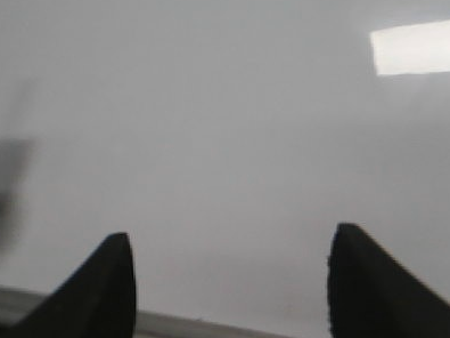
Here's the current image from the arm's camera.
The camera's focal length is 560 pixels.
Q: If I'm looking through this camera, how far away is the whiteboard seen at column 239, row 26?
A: 307 mm
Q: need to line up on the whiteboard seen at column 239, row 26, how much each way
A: Right by 6 mm, then up by 10 mm
